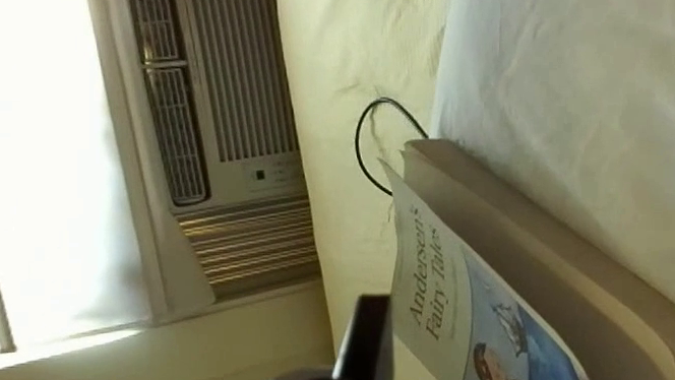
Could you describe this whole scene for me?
The view is tilted sideways, with a copy of "Andersen's Fairy Tales" at the lower right, next to a brown, box-like surface and a thin black loop of cord. Pale, slightly wrinkled fabric or covering fills much of the right side. On the left, a window air conditioner with slatted vents sits beside a very bright window.
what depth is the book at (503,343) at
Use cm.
33.7 centimeters
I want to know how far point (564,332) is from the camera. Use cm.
30.1 centimeters
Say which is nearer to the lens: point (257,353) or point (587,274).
Point (587,274)
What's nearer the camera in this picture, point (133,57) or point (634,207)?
Point (634,207)
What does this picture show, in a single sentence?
It shows a sideways view of a room with an "Andersen's Fairy Tales" book in the foreground and a window air conditioner next to a brightly lit window.
